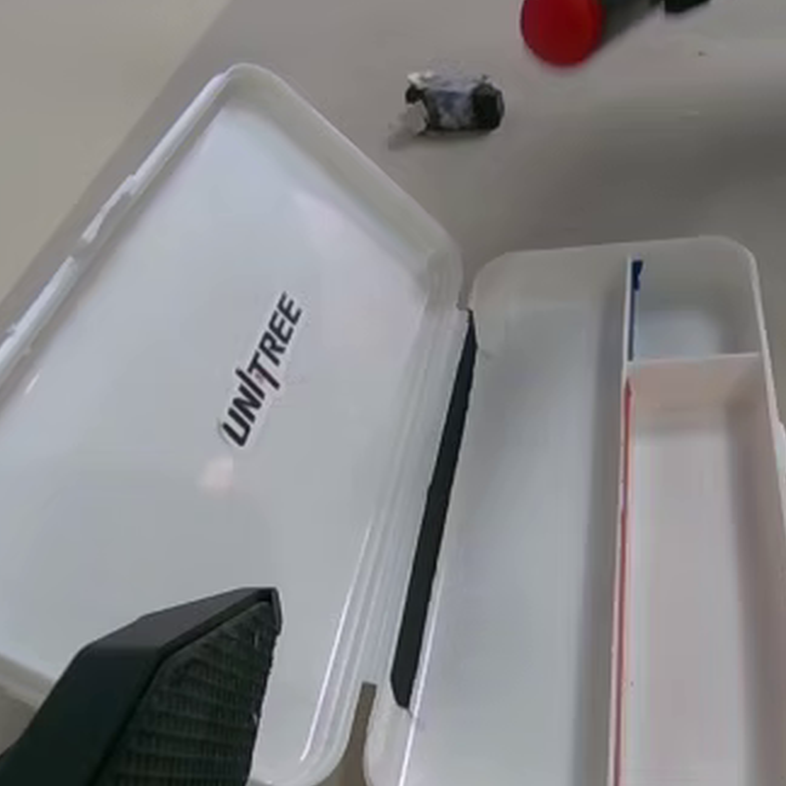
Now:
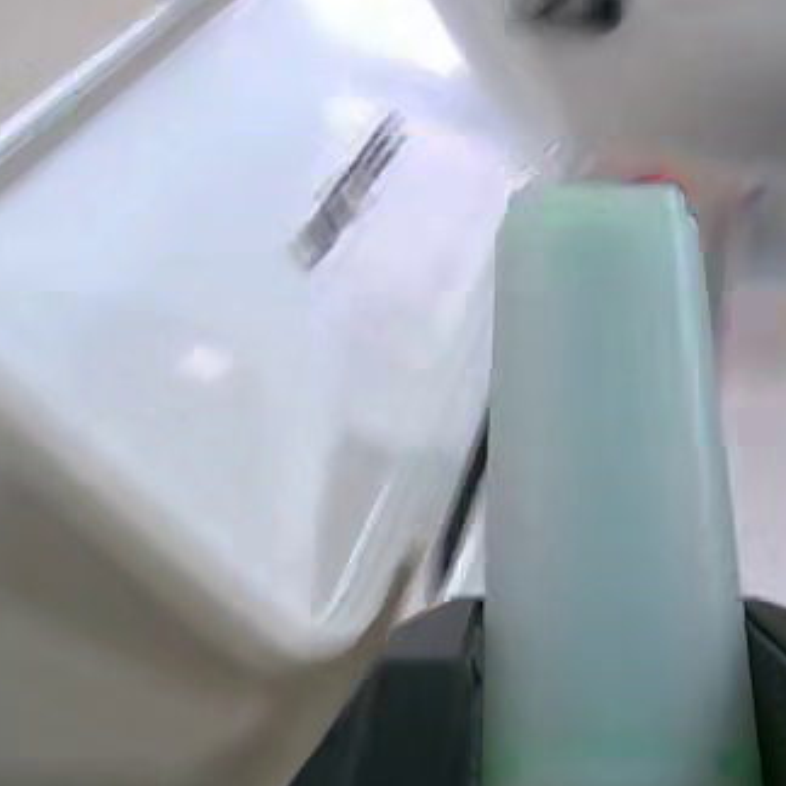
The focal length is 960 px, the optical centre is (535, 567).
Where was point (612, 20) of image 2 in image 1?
[491, 122]
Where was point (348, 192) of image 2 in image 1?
[257, 378]
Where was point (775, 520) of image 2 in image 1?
[693, 573]
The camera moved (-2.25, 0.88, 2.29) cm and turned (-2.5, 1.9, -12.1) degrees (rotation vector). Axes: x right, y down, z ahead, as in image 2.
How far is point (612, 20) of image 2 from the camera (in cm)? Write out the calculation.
Match in image 1: (491, 122)
Lens distortion: too large to triangulate
Estimated depth ≈ 39.8 cm
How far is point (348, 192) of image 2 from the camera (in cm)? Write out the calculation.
Match in image 1: (257, 378)
Lens distortion: small
Corrected for the turn = (257, 378) rotated by (2.5, -1.9, 12.1) degrees = (271, 274)
Shift in y = 274 - 192 = 82 px
Pixels from centre = 274 - 567 = -293 px
Depth = (focal length × move down - pixels from centre × move ahead) / shift = (960 × 0.88 - (-293) × 2.29) / 82 = (844.8 - (-670.97)) / 82 = 1515.77 / 82 = 18.5 cm
